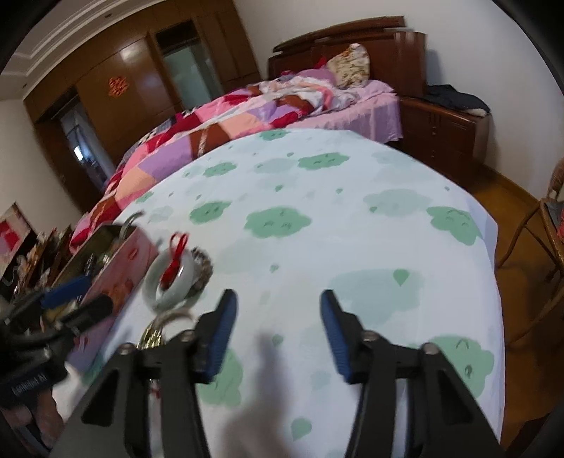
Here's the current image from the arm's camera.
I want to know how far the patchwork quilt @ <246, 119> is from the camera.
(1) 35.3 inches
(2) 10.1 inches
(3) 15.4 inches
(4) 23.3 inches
1
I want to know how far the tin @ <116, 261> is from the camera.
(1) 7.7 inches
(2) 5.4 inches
1
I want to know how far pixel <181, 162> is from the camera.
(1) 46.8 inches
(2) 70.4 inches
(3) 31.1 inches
3
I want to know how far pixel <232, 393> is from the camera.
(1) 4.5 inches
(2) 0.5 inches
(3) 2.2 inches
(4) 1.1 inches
1
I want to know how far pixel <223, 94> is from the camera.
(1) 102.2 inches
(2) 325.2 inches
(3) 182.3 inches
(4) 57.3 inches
1
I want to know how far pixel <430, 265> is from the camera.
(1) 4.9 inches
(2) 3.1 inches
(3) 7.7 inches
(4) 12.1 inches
1
